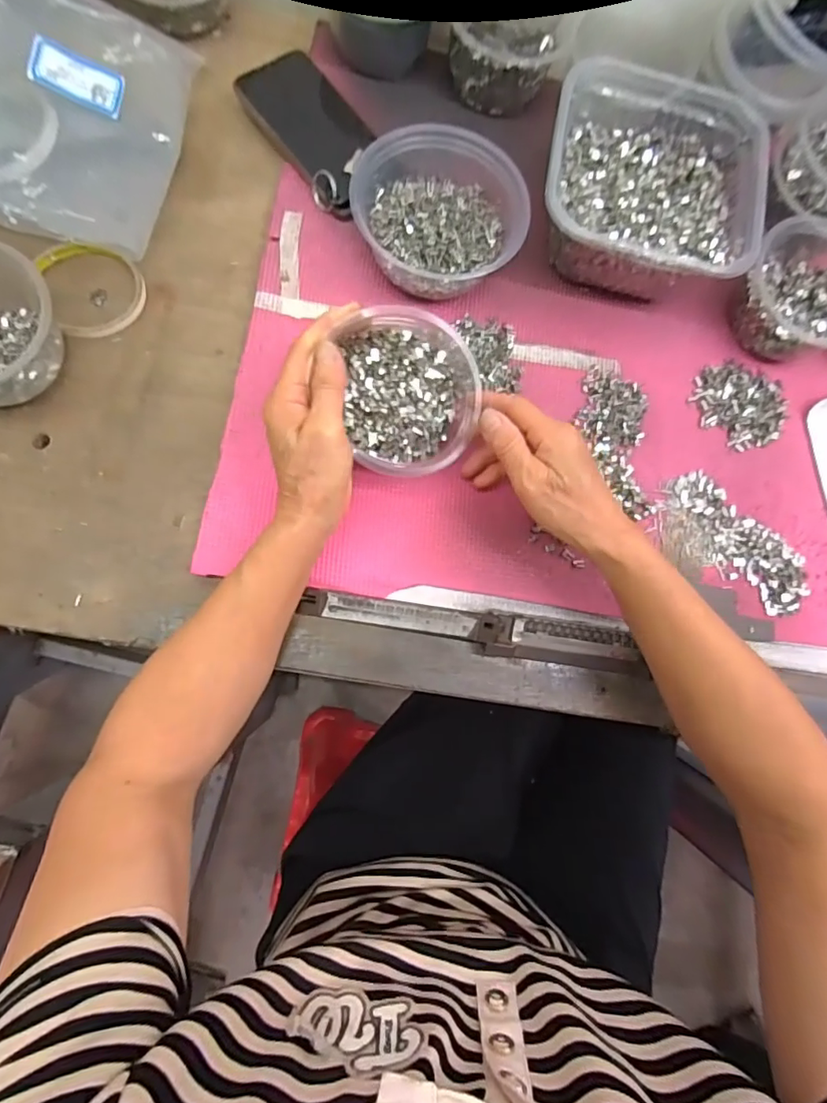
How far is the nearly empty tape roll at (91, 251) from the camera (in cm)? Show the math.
Edges: (39, 272), (141, 272)
Real span: about 8.2 cm
Apparent span = 141 - 39 = 102 px
Focal length: about 520 px
Distance = focal length * real span / apparent span = 520 * 8.2 / 102 = 41.8 cm
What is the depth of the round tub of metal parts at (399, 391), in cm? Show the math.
Edges: (407, 307), (407, 477)
Real span: about 12.4 cm
Apparent span = 477 - 307 = 170 px
Distance = focal length * real span / apparent span = 520 * 12.4 / 170 = 37.9 cm
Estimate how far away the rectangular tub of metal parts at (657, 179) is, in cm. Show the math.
Edges: (644, 66), (644, 301)
Real span: about 20.1 cm
Apparent span = 301 - 66 = 235 px
Distance = focal length * real span / apparent span = 520 * 20.1 / 235 = 44.5 cm
